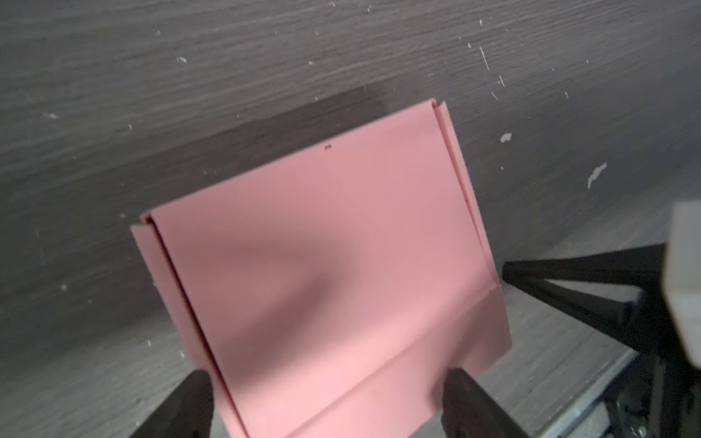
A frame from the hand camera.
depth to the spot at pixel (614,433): 30cm.
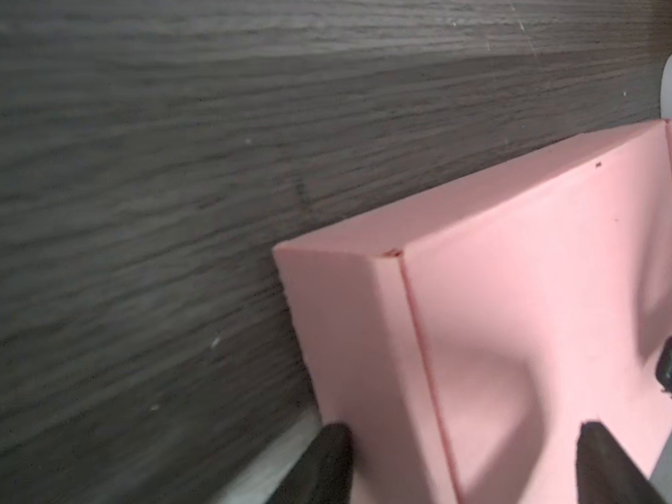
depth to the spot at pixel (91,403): 10cm.
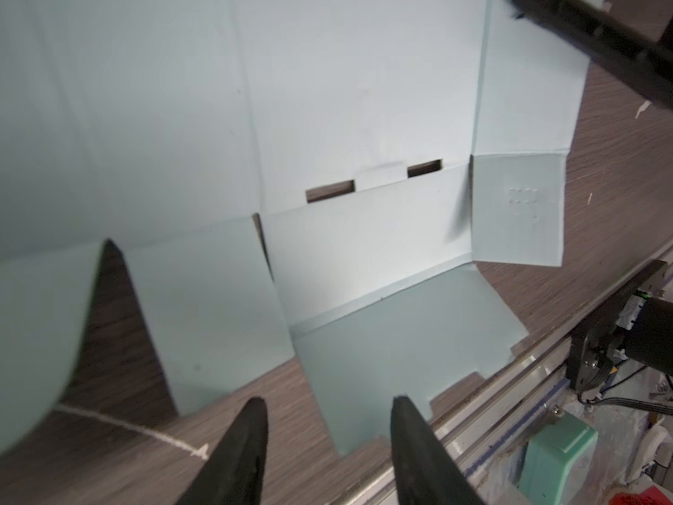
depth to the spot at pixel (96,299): 8cm.
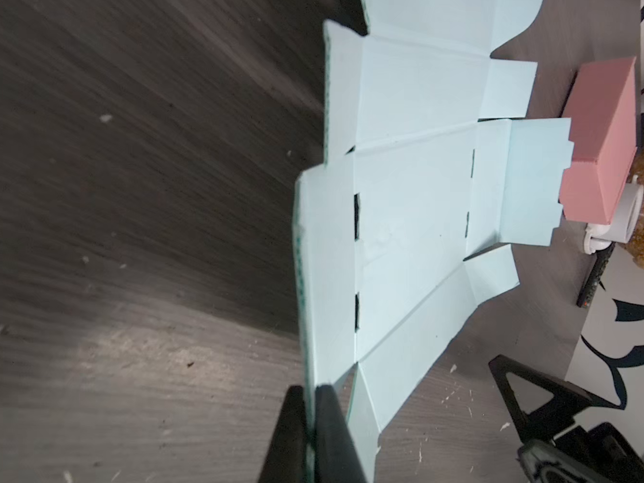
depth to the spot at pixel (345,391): 18cm.
